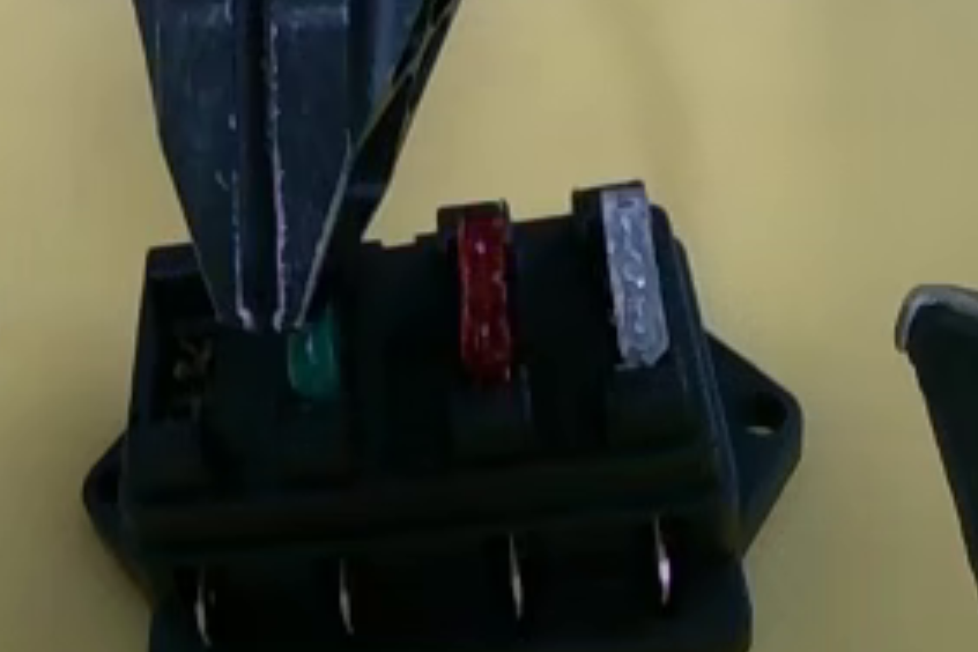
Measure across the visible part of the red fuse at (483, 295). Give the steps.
True size ≈ 1.7 cm
Edge pixels: (480, 213), (487, 379)
Apparent size = sqrt((487 - 480)^2 + (379 - 213)^2) = 166 px
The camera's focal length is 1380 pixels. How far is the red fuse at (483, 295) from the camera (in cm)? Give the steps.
Distance = focal length * true size / apparent size = 1380 * 1.7 / 166 = 14.1 cm
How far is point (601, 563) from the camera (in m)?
0.143
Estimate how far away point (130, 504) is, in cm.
13.9
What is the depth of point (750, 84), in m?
0.197
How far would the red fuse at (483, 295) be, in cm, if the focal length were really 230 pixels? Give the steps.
Distance = focal length * true size / apparent size = 230 * 1.7 / 166 = 2.4 cm
